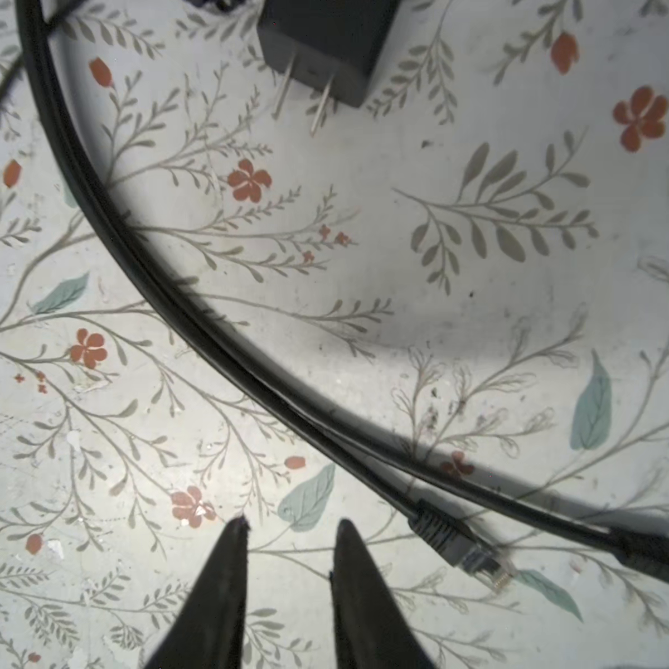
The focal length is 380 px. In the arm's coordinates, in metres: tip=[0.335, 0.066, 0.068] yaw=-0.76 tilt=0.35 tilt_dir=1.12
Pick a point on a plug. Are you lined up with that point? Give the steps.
Plug: at (322, 38)
Going straight down, the gripper lands at: (302, 442)
Gap right in the image ≈ 0.009 m
Gap up in the image ≈ 0.121 m
Image right, in the arm's axes = (cos(yaw), sin(yaw)) = (cos(-0.76), sin(-0.76)) = (0.725, -0.689)
Image up, in the arm's axes = (-sin(yaw), cos(yaw)) = (0.689, 0.725)
Move = gap right × image right + gap up × image up = 0.009 × (0.725, -0.689) + 0.121 × (0.689, 0.725) = (0.090, 0.082) m
Goal = tip + move = (0.335, 0.066) + (0.090, 0.082) = (0.425, 0.148) m
Length of the move = √(0.090² + 0.082²) = 0.122 m
Lined up (within 0.02 m)? 0.122 ≥ 0.02, so no
